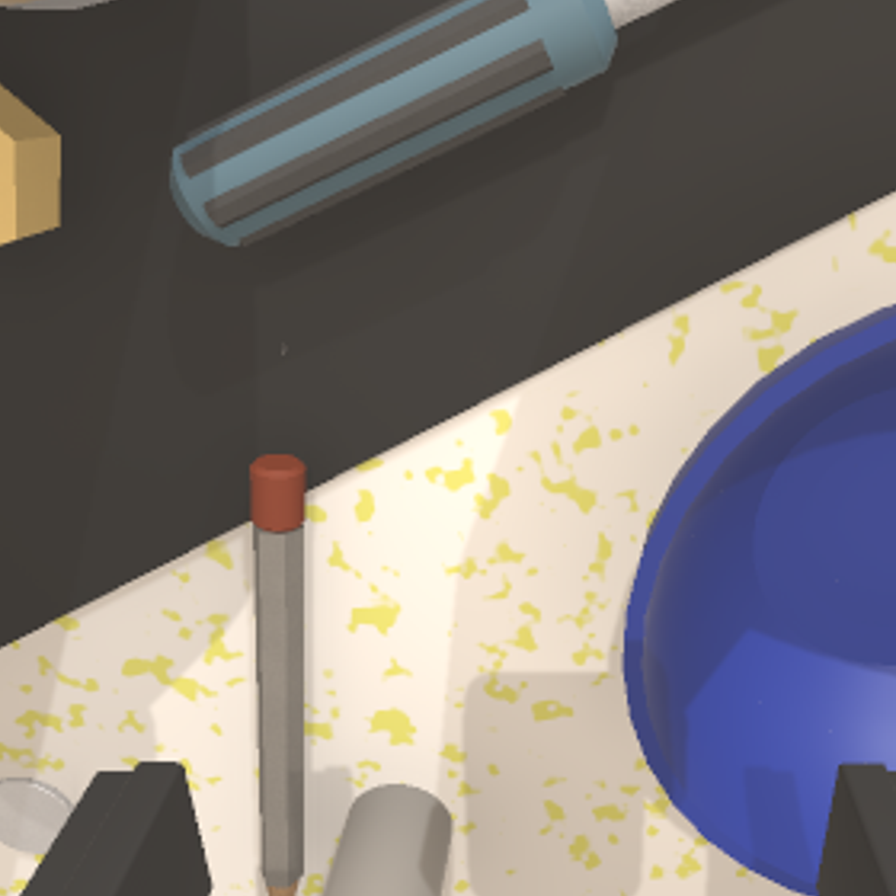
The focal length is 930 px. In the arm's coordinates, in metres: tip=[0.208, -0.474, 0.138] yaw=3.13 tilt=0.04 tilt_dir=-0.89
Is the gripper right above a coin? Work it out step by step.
Coin: at (24, 814)
Where the gripper would land: (544, 531)
Gap right in the image ~ -0.121 m
Gap up in the image ~ -0.075 m
Image right, in the arm's axes = (cos(yaw), sin(yaw)) = (cos(3.13), sin(3.13)) = (-1.000, 0.012)
Image up, in the arm's axes = (-sin(yaw), cos(yaw)) = (-0.012, -1.000)
Move = gap right * image right + gap up * image up = -0.121 * (-1.000, 0.012) + (-0.075) * (-0.012, -1.000) = (0.122, 0.074) m
New position = tip + move = (0.208, -0.474) + (0.122, 0.074) = (0.330, -0.400) m
Distance to move = sqrt(0.122**2 + 0.074**2) = 0.143 m
Lined up (within 0.02 m)? 0.143 >= 0.02, so no
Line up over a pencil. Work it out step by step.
Pencil: at (280, 673)
Where the gripper would land: (544, 531)
Gap right in the image ~ -0.053 m
Gap up in the image ~ -0.028 m
Image right, in the arm's axes = (cos(yaw), sin(yaw)) = (cos(3.13), sin(3.13)) = (-1.000, 0.012)
Image up, in the arm's axes = (-sin(yaw), cos(yaw)) = (-0.012, -1.000)
Move = gap right * image right + gap up * image up = -0.053 * (-1.000, 0.012) + (-0.028) * (-0.012, -1.000) = (0.053, 0.027) m
New position = tip + move = (0.208, -0.474) + (0.053, 0.027) = (0.261, -0.447) m
Distance to move = sqrt(0.053**2 + 0.027**2) = 0.059 m
Lined up before the move (within 0.02 m)? 0.059 >= 0.02, so no
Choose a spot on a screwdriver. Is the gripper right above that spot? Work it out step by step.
Screwdriver: at (459, 72)
Where the gripper would land: (544, 531)
Gap right in the image ~ -0.011 m
Gap up in the image ~ 0.082 m
Image right, in the arm's axes = (cos(yaw), sin(yaw)) = (cos(3.13), sin(3.13)) = (-1.000, 0.012)
Image up, in the arm's axes = (-sin(yaw), cos(yaw)) = (-0.012, -1.000)
Move = gap right * image right + gap up * image up = -0.011 * (-1.000, 0.012) + 0.082 * (-0.012, -1.000) = (0.010, -0.082) m
New position = tip + move = (0.208, -0.474) + (0.010, -0.082) = (0.218, -0.556) m
Distance to move = sqrt(0.010**2 + (-0.082)**2) = 0.083 m
Lined up (within 0.02 m)? 0.083 >= 0.02, so no
